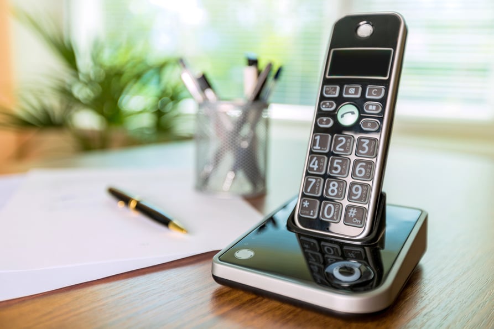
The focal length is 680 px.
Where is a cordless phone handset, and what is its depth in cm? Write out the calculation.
Location: (352, 127)
Edge pixels: (331, 235), (374, 14)
Size in pixels = √((374 − 331)² + (235 − 14)²) = 225 px
True size ≈ 16.3 cm
Distance from the camera = focal length × true size ÷ size in pixels = 680 × 16.3 ÷ 225 = 49.3 cm
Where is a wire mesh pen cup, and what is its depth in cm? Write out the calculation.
Location: (232, 147)
Edge pixels: (230, 194), (233, 102)
Size in pixels = √((233 − 230)² + (194 − 102)²) = 92 px
True size ≈ 8.8 cm
Distance from the camera = focal length × true size ÷ size in pixels = 680 × 8.8 ÷ 92 = 65.0 cm
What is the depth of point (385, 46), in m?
0.50
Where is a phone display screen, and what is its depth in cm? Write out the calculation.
Location: (360, 62)
Edge pixels: (329, 63), (390, 62)
Size in pixels = √((390 − 329)² + (63 − 62)²) = 61 px
True size ≈ 4.5 cm
Distance from the camera = focal length × true size ÷ size in pixels = 680 × 4.5 ÷ 61 = 50.2 cm
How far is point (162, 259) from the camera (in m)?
0.47
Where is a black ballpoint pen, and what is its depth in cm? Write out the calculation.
Location: (145, 209)
Edge pixels: (108, 189), (186, 232)
Size in pixels = √((186 − 108)² + (232 − 189)²) = 89 px
True size ≈ 7.4 cm
Distance from the camera = focal length × true size ÷ size in pixels = 680 × 7.4 ÷ 89 = 56.5 cm
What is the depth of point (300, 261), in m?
0.43
